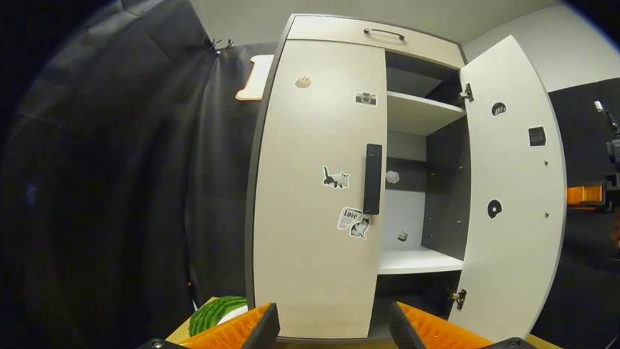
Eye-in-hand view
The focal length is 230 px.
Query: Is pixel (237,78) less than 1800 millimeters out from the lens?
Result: yes
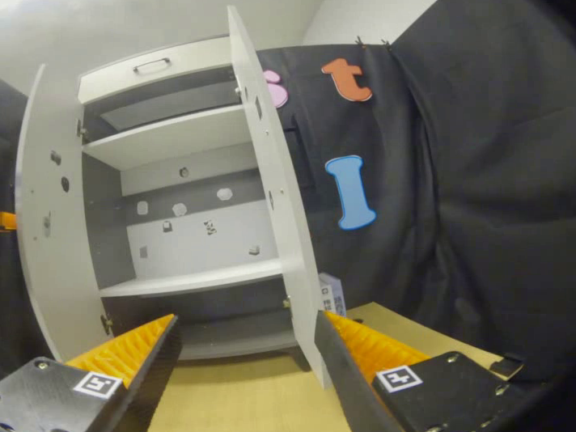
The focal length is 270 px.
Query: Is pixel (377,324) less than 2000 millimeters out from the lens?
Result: yes
